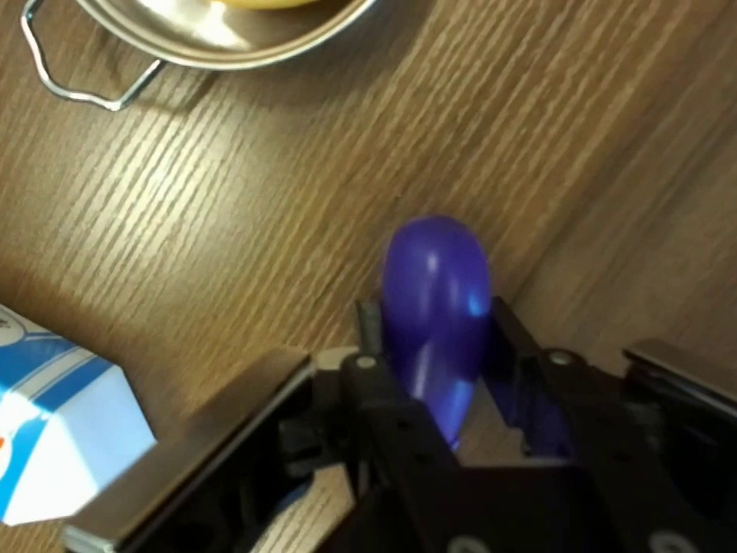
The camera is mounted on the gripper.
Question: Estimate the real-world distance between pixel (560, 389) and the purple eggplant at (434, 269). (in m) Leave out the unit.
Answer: 0.048

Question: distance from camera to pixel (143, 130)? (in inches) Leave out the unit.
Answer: 6.8

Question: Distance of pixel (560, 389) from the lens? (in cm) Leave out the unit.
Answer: 11.3

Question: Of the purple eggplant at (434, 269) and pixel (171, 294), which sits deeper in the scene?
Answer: pixel (171, 294)

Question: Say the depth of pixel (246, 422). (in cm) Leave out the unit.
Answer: 10.3

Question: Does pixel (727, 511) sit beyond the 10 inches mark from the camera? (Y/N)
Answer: N

